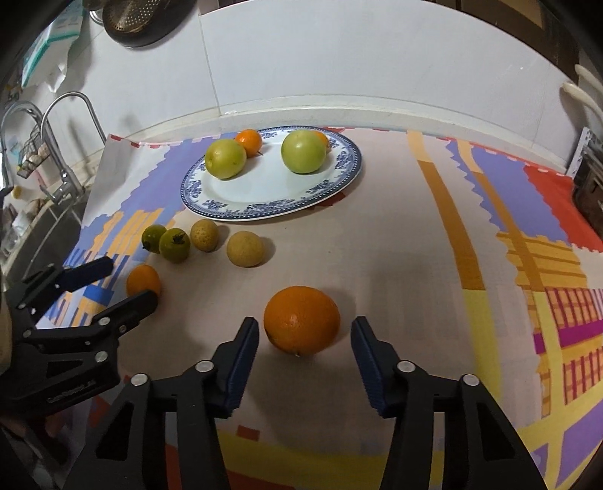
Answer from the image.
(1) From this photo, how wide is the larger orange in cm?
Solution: My estimate is 4.0cm.
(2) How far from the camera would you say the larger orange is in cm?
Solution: 10.5cm.
